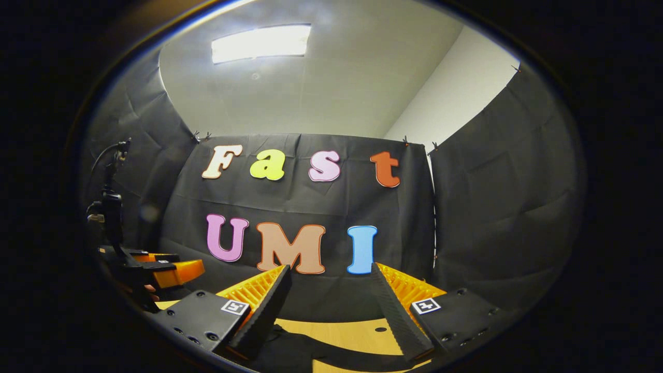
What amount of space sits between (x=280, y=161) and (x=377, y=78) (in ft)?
5.663

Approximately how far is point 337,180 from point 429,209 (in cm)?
60.1

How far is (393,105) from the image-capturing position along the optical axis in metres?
1.891

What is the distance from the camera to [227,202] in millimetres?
892

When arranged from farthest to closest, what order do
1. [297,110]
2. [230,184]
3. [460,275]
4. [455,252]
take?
[297,110], [230,184], [455,252], [460,275]

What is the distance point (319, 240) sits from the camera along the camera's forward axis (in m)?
0.827

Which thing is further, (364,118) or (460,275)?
(364,118)

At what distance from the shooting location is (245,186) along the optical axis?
3.090 ft

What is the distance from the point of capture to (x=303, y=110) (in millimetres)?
2054

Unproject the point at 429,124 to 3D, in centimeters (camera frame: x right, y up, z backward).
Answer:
(106.4, 92.3, -137.5)

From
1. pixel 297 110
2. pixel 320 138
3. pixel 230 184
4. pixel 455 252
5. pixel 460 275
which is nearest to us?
pixel 460 275

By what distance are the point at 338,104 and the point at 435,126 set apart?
1313 mm

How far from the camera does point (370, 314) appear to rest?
2.200 feet

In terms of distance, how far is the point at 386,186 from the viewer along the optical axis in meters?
0.958

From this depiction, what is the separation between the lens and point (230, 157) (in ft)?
3.407

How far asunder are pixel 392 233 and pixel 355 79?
198.3 centimetres

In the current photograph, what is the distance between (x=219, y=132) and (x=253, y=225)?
2.587m

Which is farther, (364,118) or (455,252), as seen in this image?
(364,118)

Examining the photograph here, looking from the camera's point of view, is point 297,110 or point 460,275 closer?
point 460,275

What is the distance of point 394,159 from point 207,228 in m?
1.282

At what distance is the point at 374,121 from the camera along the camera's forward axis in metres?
2.254

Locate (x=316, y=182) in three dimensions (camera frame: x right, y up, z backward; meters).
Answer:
(-0.060, 0.128, -0.965)

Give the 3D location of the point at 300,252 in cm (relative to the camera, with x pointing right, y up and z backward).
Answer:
(-13.1, -27.9, -79.9)
